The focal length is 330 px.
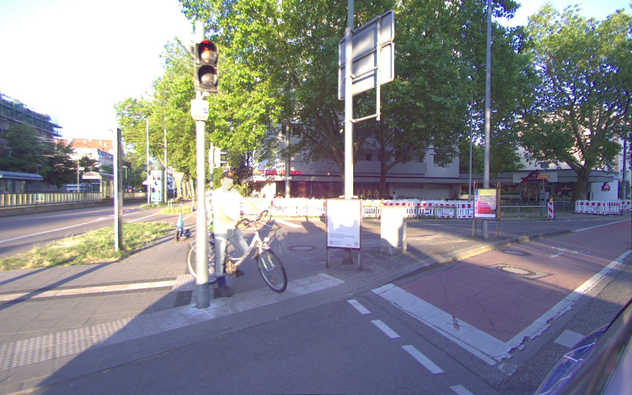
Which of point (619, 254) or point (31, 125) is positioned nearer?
point (619, 254)

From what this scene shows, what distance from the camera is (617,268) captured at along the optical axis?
6936 millimetres

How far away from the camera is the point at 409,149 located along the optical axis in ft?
121

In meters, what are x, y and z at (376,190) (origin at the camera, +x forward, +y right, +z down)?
(40.50, 8.07, -0.41)

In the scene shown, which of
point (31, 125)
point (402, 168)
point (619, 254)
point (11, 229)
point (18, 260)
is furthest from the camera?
point (31, 125)

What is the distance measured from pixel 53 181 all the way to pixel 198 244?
292 ft

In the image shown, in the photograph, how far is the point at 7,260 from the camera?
667cm

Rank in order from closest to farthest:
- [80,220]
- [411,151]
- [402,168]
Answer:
[80,220]
[411,151]
[402,168]

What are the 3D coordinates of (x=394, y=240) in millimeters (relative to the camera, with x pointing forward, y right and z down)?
(6972, 1772, 969)

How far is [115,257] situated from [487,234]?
10269mm

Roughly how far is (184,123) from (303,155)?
14.4 meters

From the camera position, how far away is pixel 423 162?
4192 cm

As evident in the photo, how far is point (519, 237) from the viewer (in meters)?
10.1

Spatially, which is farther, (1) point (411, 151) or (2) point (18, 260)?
(1) point (411, 151)

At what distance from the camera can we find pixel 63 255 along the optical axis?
723 centimetres

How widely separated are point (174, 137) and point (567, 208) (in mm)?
43412

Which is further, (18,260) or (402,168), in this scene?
(402,168)

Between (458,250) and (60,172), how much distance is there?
89.6m

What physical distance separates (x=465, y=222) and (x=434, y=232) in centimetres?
859

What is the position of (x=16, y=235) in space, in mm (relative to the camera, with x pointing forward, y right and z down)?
(11414, -10311, 1398)

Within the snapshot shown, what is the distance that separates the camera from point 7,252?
8.19 m

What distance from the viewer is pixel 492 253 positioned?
7.88 m

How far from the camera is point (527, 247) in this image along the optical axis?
9034 mm
